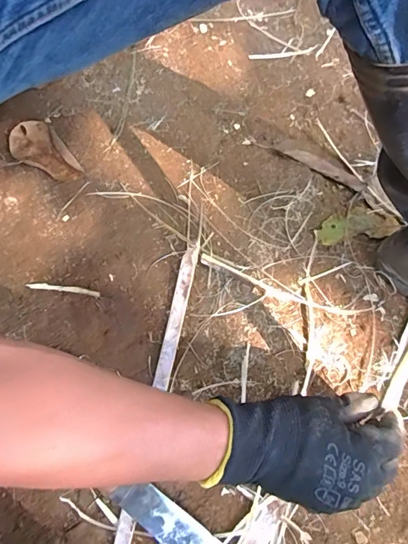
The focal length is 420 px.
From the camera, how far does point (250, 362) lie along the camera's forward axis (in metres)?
0.47

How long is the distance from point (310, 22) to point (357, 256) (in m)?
0.37

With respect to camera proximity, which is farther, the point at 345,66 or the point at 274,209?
the point at 345,66

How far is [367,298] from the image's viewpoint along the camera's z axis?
1.663 feet

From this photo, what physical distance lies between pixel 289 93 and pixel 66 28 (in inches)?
14.85

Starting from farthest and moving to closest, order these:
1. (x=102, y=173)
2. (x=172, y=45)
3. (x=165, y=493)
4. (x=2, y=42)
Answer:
(x=172, y=45)
(x=102, y=173)
(x=165, y=493)
(x=2, y=42)

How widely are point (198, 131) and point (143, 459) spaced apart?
43.8 cm

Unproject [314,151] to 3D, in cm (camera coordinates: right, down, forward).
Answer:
(14.9, -16.2, 56.0)

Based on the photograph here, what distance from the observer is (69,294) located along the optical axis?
49.1 cm

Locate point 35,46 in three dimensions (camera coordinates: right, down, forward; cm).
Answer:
(-12.8, -17.2, 31.8)

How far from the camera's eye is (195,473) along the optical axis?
0.944ft

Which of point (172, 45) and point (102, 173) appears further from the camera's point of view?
point (172, 45)

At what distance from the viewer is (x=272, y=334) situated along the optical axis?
0.49 metres

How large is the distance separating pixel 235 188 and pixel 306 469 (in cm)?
35.3

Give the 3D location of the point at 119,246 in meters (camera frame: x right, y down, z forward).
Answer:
(-0.103, -0.031, 0.512)

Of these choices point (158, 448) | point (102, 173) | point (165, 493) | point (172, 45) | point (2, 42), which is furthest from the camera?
point (172, 45)

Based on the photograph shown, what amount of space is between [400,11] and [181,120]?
37.1cm

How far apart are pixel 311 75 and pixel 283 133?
112mm

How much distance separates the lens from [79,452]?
9.24 inches

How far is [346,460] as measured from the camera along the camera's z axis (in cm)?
29.1

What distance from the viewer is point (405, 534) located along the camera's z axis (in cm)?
42.4

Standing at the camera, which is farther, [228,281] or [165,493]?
[228,281]

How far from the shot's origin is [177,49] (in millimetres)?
603
